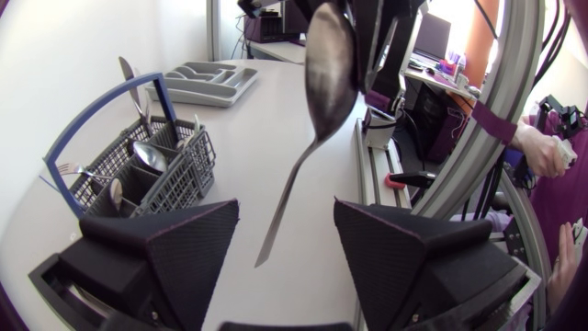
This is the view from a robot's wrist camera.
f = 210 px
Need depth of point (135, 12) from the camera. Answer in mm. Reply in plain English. Depth: 569 millimetres.
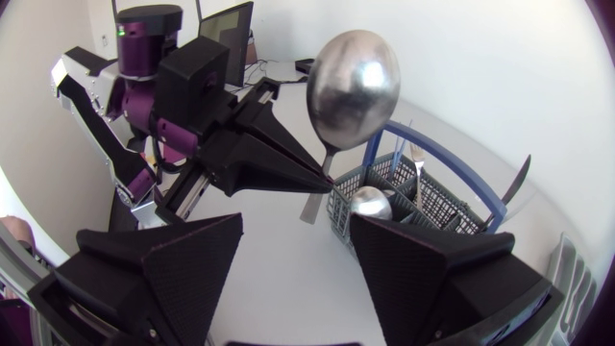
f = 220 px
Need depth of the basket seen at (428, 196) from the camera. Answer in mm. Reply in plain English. Depth: 315 millimetres.
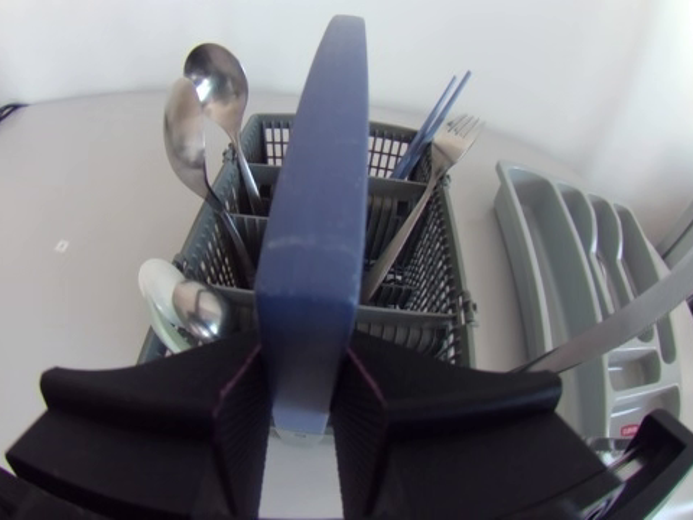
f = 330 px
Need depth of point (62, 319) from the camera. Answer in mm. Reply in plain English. Depth: 221 millimetres.
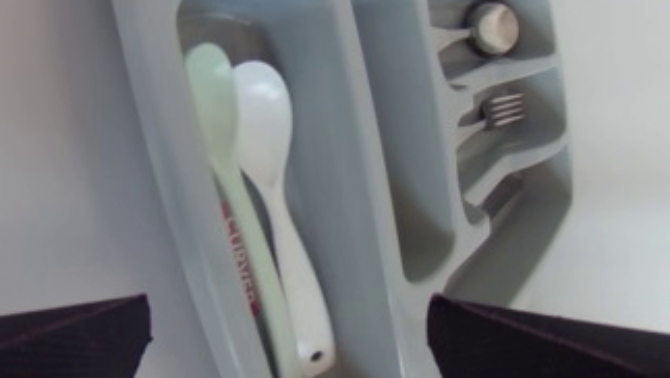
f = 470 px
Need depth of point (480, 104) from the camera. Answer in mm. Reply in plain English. Depth: 330 millimetres.
